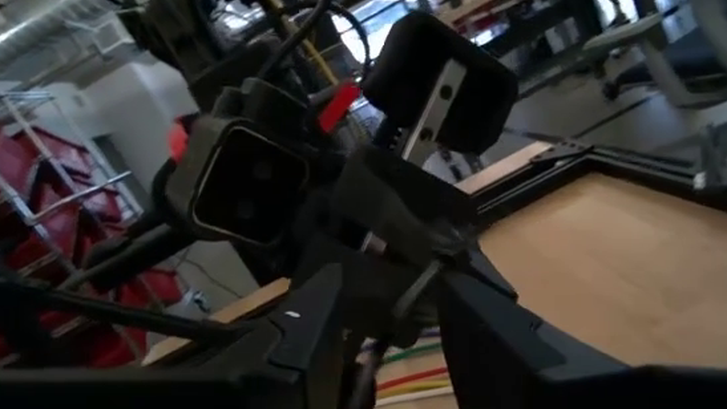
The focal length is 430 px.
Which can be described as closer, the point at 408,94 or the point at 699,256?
the point at 408,94

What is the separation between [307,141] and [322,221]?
0.140ft

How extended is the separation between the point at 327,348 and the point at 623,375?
0.05 metres

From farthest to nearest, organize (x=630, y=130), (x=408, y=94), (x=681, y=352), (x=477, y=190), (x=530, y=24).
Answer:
1. (x=530, y=24)
2. (x=630, y=130)
3. (x=477, y=190)
4. (x=681, y=352)
5. (x=408, y=94)

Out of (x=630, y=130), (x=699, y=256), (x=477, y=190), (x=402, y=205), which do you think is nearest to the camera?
(x=402, y=205)

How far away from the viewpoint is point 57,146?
2.45 metres

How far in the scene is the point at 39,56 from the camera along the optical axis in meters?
3.74

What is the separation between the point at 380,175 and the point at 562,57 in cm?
336.1

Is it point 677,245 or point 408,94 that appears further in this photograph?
point 677,245

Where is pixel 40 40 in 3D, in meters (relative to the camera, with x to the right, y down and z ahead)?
(-2.845, -1.446, 3.651)

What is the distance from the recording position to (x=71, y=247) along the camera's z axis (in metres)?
1.97

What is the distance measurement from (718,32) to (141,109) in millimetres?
4045

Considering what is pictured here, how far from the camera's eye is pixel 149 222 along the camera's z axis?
957mm

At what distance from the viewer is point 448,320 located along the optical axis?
0.09m

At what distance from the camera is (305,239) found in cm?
17.8

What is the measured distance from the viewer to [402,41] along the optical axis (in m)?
0.18

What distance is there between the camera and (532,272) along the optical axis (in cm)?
41.4

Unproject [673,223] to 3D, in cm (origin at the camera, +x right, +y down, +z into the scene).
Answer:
(26.7, 1.7, 37.6)

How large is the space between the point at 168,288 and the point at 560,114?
2.91 meters

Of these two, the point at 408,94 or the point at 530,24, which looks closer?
the point at 408,94

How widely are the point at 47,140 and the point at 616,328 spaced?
9.647ft

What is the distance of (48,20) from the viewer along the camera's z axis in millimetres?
3535

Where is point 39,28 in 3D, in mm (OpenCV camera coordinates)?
(-2785, -1513, 3561)
